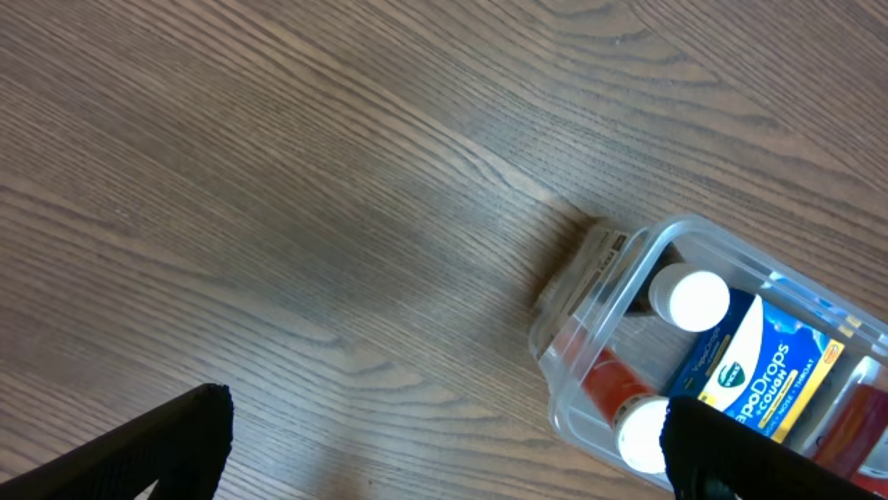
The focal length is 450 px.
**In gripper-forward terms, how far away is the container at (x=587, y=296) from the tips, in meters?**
0.142 m.

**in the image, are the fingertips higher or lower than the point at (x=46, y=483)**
Higher.

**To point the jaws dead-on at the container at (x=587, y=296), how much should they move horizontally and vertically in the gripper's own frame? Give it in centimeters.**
Right by 7.8 cm / down by 6.0 cm.

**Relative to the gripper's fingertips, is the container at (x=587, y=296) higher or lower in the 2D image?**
Higher.

